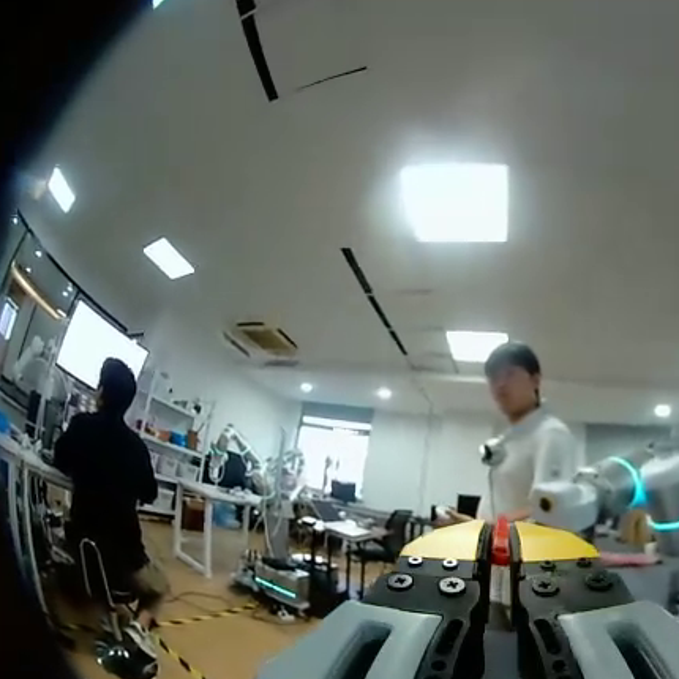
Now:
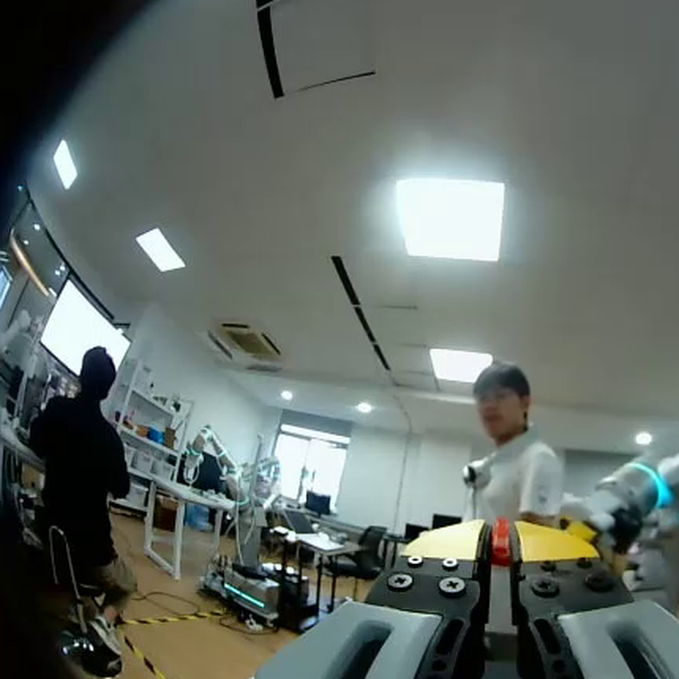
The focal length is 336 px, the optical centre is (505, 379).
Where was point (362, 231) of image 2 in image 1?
[369, 222]
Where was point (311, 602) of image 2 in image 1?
[341, 589]
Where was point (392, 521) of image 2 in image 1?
[417, 504]
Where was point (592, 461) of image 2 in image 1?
[613, 434]
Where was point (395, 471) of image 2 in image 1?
[418, 453]
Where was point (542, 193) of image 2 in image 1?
[545, 173]
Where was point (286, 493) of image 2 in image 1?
[311, 484]
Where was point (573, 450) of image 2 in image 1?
[592, 424]
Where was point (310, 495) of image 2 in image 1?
[335, 483]
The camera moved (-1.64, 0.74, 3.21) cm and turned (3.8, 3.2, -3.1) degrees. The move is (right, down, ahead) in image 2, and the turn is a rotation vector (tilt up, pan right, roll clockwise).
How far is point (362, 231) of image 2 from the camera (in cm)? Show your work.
In image 1: (369, 222)
Lens distortion: too large to triangulate
Depth ≈ 181.9 cm
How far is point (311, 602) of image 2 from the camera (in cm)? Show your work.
In image 1: (341, 589)
Lens distortion: too large to triangulate
Depth ≈ 201.8 cm
